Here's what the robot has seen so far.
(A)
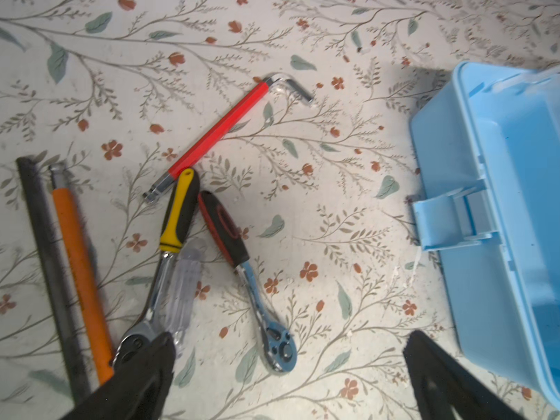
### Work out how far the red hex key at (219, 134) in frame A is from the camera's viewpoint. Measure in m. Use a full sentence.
The z-distance from the camera to the red hex key at (219, 134) in frame A is 0.220 m.

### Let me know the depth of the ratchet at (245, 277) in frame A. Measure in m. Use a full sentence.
The depth at the ratchet at (245, 277) in frame A is 0.189 m.

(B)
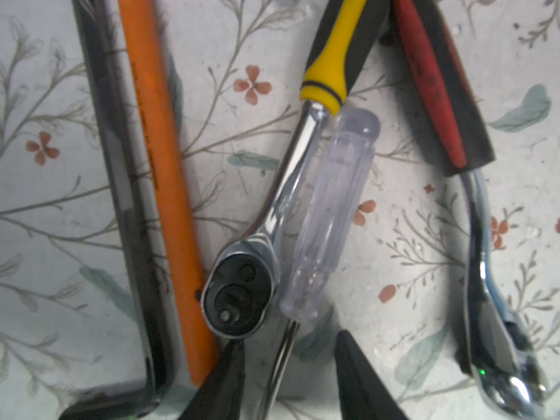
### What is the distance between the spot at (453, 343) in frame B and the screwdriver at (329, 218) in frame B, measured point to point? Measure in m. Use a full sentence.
As the crow flies, the spot at (453, 343) in frame B to the screwdriver at (329, 218) in frame B is 0.073 m.

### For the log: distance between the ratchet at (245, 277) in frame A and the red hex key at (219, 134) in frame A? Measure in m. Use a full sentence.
The distance from the ratchet at (245, 277) in frame A to the red hex key at (219, 134) in frame A is 0.122 m.

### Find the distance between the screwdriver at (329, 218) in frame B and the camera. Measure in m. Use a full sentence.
The image puts the screwdriver at (329, 218) in frame B at a depth of 0.093 m.

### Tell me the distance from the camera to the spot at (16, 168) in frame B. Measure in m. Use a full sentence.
Along the camera's viewing axis, the spot at (16, 168) in frame B is 0.099 m out.

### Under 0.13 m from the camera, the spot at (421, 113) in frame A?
No

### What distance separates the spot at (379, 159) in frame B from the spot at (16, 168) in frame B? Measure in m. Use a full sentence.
distance from the spot at (379, 159) in frame B to the spot at (16, 168) in frame B is roughly 0.146 m

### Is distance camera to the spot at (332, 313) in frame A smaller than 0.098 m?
No

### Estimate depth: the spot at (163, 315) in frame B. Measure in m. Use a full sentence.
The depth at the spot at (163, 315) in frame B is 0.098 m.

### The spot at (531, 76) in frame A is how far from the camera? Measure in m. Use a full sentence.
The z-distance from the camera to the spot at (531, 76) in frame A is 0.215 m.

